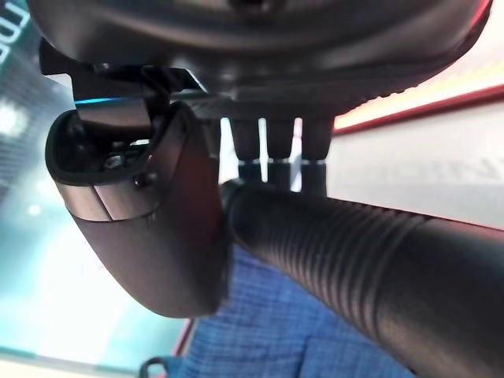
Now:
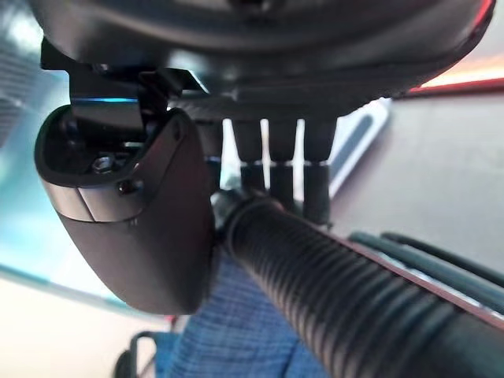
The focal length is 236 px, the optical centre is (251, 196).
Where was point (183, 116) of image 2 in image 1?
on the gripper
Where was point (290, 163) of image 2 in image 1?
[288, 161]
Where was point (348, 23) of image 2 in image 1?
on the gripper
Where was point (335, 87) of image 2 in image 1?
on the gripper
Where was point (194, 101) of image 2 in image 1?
on the gripper
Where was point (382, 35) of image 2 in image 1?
on the gripper
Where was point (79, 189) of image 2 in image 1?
moved
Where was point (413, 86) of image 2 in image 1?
on the gripper
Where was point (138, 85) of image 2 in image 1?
on the gripper
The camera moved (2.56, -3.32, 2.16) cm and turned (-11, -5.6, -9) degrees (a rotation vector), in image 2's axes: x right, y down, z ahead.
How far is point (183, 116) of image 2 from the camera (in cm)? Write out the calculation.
In image 1: it moves with the camera, so can't triangulate
Depth ≈ 6.4 cm
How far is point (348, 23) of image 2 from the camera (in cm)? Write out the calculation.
In image 1: it moves with the camera, so can't triangulate
Depth ≈ 4.4 cm
